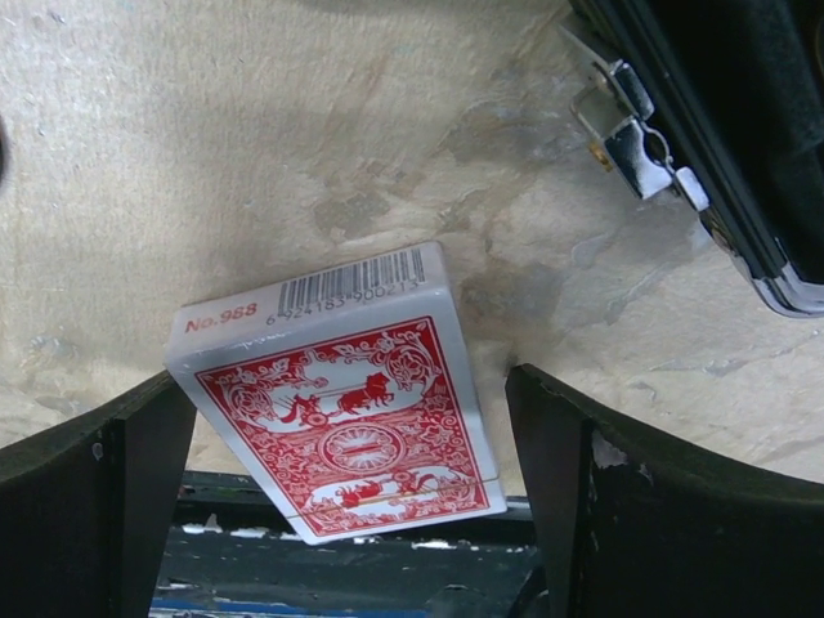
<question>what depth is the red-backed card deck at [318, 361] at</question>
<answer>0.124 meters</answer>
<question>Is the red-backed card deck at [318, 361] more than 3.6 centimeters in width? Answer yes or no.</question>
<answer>Yes</answer>
